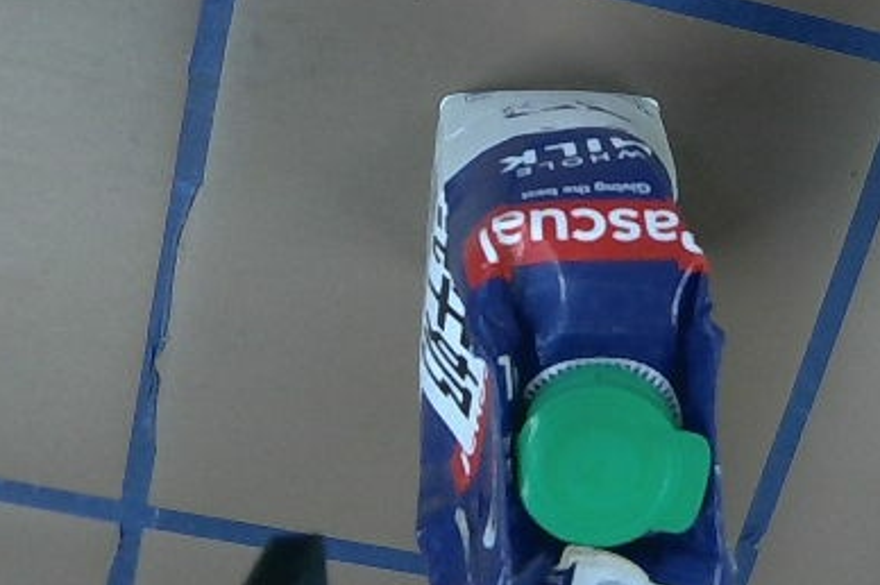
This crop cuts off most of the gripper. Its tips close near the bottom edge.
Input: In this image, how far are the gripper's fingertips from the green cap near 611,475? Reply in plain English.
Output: About 3 centimeters.
